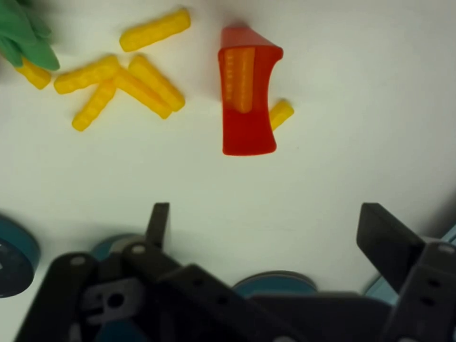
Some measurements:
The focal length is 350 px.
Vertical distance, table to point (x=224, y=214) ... 0.0 in
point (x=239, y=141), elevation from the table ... 2.4 in
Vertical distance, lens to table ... 10.5 in
